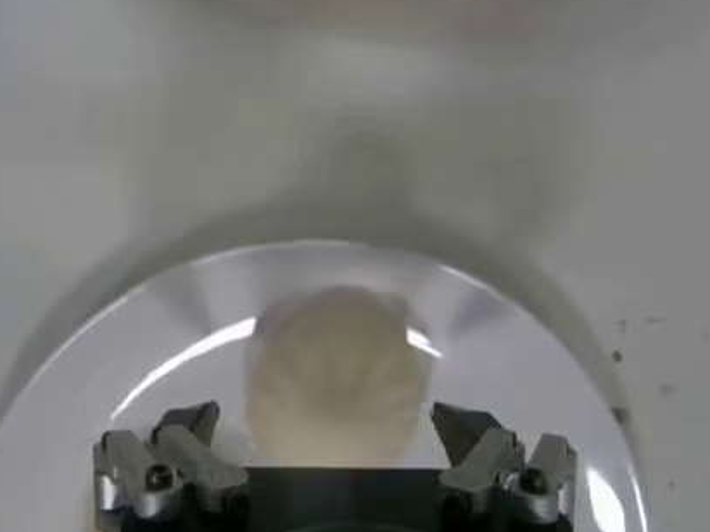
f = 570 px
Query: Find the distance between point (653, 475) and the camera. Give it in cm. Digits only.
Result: 30
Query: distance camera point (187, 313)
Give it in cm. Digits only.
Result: 25
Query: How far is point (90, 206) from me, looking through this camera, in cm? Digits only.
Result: 26
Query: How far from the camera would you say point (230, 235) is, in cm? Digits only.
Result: 27
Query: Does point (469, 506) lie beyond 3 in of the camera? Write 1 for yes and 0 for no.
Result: 1
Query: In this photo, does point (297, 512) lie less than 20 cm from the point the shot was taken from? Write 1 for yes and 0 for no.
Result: 1
